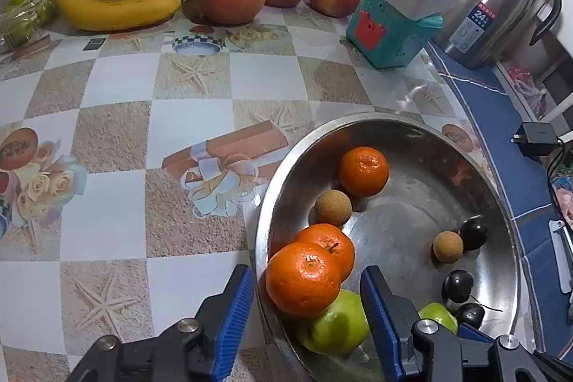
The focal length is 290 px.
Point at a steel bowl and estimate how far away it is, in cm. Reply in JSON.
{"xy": [434, 188], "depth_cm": 24.4}
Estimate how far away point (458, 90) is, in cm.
34.8
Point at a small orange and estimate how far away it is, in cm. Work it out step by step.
Position in the image: (362, 169)
Edges: (338, 171), (388, 171)
Apparent span = 388 - 338 = 50 px
True span ≈ 3.6 cm
Depth = focal length × true span / apparent span = 290 × 3.6 / 50 = 20.9 cm
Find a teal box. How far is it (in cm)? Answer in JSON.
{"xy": [388, 37], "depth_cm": 26.0}
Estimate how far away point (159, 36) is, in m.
0.23
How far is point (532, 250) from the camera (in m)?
0.27
